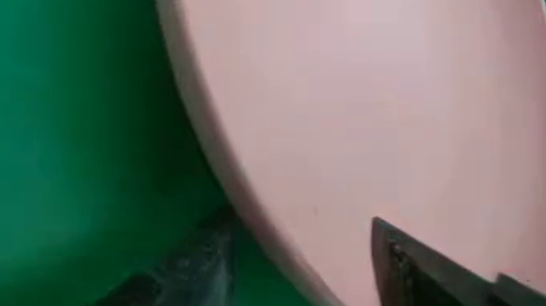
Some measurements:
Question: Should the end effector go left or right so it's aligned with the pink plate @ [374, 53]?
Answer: Right.

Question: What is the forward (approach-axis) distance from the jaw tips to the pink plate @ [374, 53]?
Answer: Roughly 7.9 cm.

